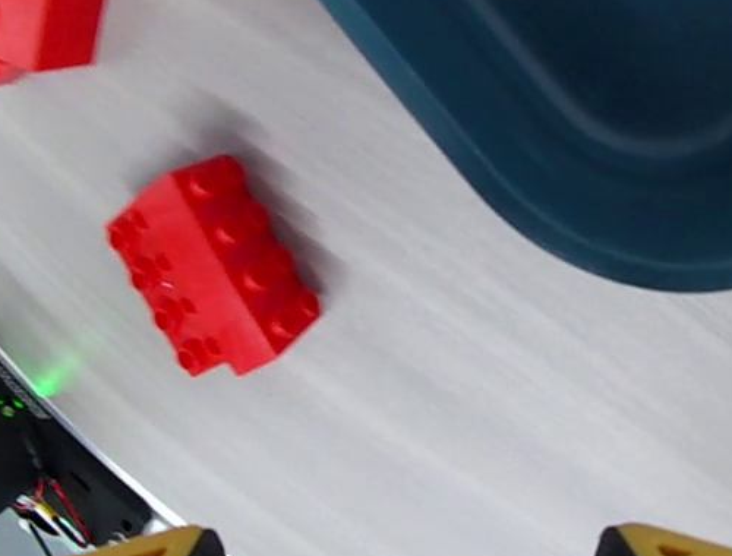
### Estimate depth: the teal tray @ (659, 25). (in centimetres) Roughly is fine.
About 14 cm from the camera.

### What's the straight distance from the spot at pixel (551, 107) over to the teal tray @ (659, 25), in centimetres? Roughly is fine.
Around 4 cm, point to point.

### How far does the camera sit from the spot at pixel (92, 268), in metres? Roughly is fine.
That's 0.24 m.

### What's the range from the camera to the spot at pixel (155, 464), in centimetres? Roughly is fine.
About 27 cm from the camera.

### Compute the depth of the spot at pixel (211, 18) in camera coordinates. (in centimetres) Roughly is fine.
18 cm, roughly.

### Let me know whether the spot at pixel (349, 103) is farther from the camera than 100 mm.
Yes

